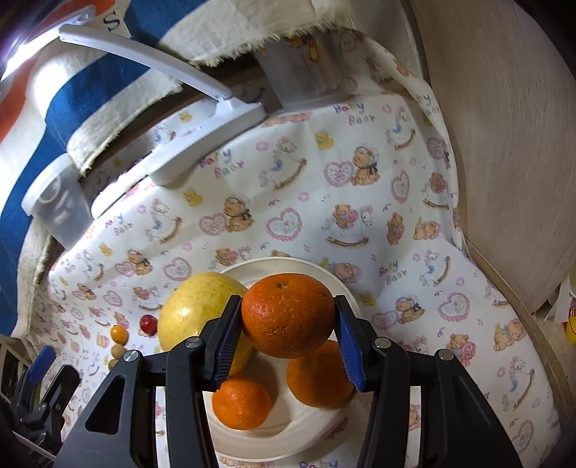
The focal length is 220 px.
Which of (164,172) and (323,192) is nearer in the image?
(164,172)

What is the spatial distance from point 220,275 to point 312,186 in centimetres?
11.6

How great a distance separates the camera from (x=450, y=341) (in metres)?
0.139

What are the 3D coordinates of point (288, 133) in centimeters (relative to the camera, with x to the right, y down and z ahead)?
(0.1, -9.6, 17.8)

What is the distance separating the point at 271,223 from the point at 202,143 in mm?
103

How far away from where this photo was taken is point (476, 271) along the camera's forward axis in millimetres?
170

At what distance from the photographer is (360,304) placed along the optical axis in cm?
21.7

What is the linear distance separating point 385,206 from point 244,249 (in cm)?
15.1

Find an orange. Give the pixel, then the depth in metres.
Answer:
(288, 315), 0.090 metres

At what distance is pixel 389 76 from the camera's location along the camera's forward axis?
169 mm

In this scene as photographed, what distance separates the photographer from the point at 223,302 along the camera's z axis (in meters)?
0.142

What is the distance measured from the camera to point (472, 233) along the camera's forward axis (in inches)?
7.37

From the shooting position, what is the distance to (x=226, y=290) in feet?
0.500

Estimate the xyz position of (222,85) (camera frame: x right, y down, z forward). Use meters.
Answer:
(-0.065, -0.156, 0.171)

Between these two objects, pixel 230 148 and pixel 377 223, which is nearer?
pixel 230 148

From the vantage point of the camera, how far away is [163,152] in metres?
0.176

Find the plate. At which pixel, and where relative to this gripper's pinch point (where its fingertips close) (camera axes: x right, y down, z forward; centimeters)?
[306,265], offset (1.6, -1.5, 8.2)

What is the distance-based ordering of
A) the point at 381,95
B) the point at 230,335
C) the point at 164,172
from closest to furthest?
1. the point at 230,335
2. the point at 164,172
3. the point at 381,95

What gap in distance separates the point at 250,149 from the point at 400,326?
0.683 ft
